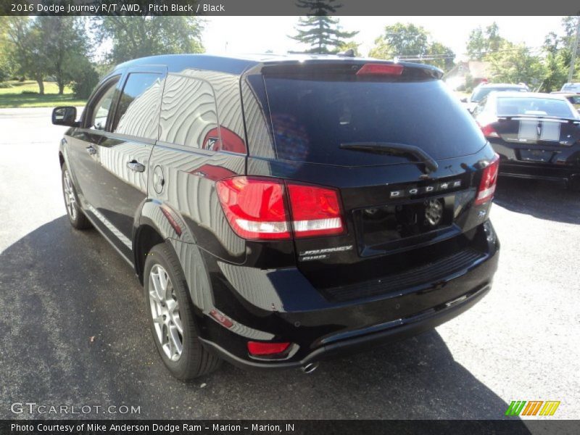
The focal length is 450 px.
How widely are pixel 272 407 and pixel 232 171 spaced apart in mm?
1304

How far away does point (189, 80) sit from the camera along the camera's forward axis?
8.56 feet

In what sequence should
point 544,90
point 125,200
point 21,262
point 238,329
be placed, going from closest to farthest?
1. point 238,329
2. point 125,200
3. point 21,262
4. point 544,90

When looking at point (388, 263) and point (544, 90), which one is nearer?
point (388, 263)

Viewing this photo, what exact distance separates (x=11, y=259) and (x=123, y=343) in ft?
7.15

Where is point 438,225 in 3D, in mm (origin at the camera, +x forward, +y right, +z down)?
(2416, 802, 45)

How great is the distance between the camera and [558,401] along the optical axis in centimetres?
246

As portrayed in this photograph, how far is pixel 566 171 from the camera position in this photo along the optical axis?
20.9 ft

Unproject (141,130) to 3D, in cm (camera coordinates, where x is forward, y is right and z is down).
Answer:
(305, -101, -59)

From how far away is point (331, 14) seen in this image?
224 feet

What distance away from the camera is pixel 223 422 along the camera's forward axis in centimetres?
232

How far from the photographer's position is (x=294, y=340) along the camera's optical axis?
200 centimetres

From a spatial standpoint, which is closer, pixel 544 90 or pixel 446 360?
pixel 446 360

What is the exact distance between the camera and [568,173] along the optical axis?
6.39m

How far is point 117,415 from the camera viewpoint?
237 cm

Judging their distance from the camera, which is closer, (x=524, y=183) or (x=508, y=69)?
(x=524, y=183)

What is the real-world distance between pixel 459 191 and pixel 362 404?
1271 mm

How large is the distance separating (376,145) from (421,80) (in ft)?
2.43

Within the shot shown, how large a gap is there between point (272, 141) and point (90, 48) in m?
55.9

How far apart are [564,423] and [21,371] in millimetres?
3049

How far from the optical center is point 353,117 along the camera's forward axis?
2.23m

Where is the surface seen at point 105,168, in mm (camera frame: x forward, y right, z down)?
(3611, -1485, -394)

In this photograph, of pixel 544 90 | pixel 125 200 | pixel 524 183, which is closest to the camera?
pixel 125 200
